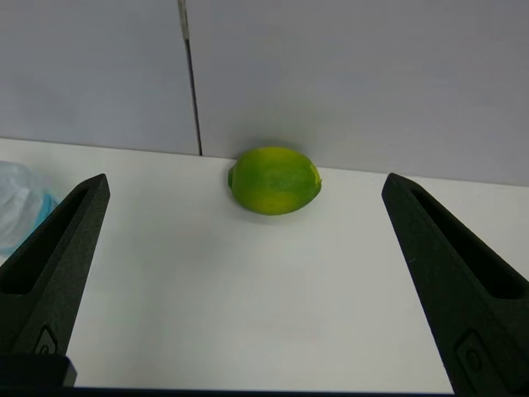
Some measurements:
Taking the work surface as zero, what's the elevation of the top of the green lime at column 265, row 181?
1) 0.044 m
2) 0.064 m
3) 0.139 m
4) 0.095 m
2
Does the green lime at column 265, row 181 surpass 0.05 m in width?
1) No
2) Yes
2
